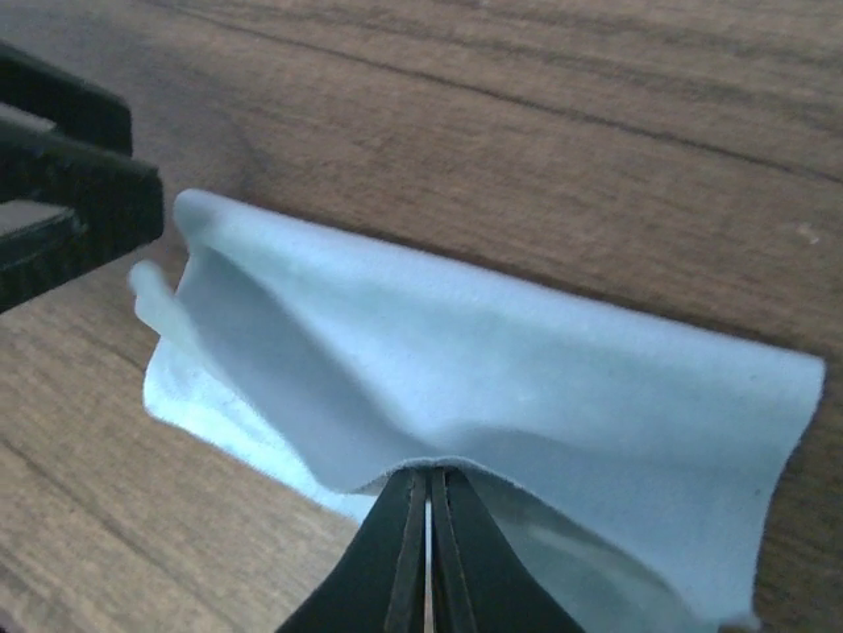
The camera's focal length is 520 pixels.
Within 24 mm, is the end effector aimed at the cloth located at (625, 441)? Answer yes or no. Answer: No
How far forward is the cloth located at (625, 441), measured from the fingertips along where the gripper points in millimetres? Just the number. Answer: 5
